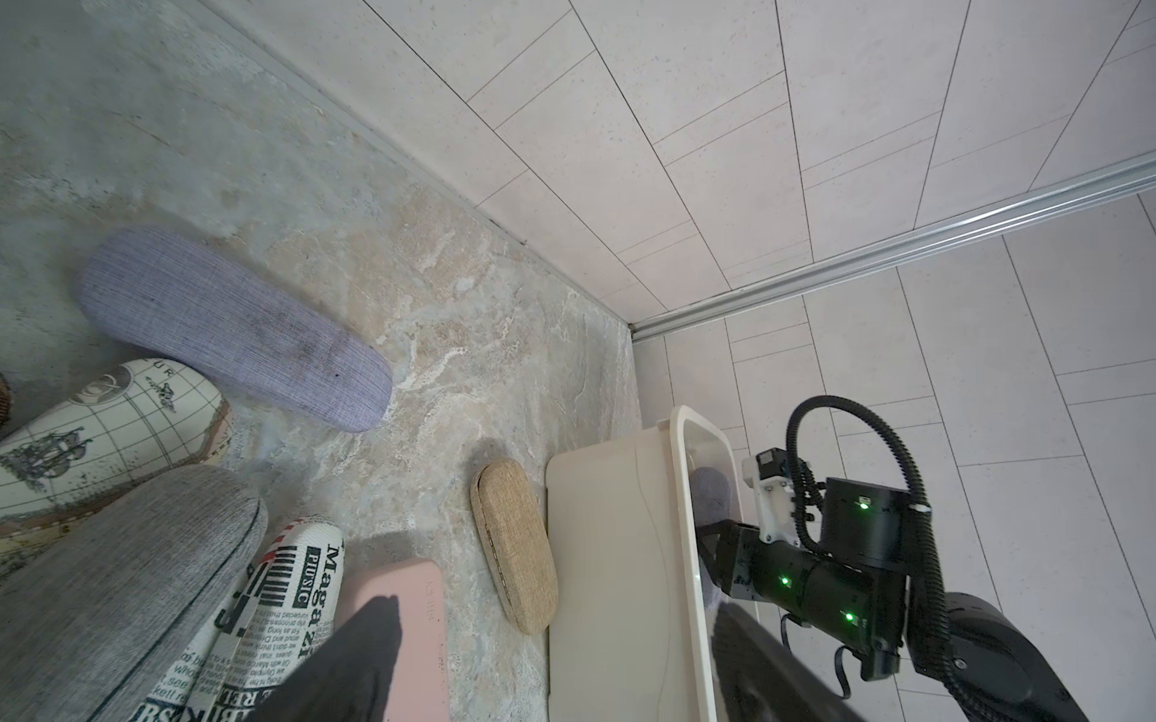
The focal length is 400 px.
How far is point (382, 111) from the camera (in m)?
0.375
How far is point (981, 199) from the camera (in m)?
0.554
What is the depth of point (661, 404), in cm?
80.4
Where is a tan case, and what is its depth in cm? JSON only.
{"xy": [512, 530], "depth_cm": 36.3}
